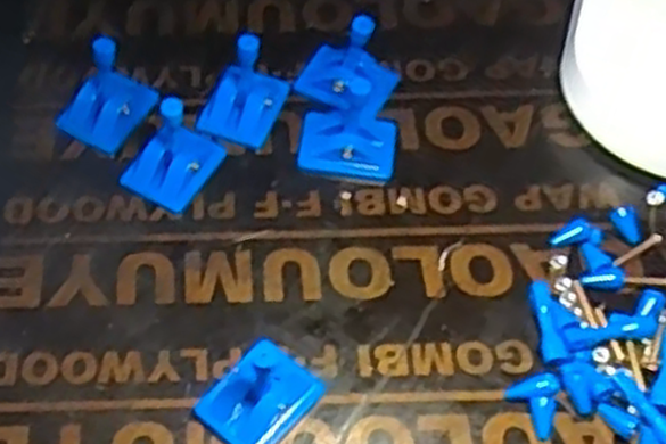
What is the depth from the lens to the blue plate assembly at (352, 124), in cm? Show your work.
Edge pixels: (345, 67), (345, 178)
Physical span across the line of sight ~ 5.2 cm
Span in pixels = 178 - 67 = 111 px
Focal length ~ 890 px
Distance = focal length * physical span / span in pixels = 890 * 5.2 / 111 = 41.7 cm
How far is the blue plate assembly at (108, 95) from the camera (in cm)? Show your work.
Edge pixels: (114, 40), (69, 135)
Physical span across the line of sight ~ 5.1 cm
Span in pixels = sqrt((114 - 69)**2 + (135 - 40)**2) = 105 px
Distance = focal length * physical span / span in pixels = 890 * 5.1 / 105 = 43.2 cm
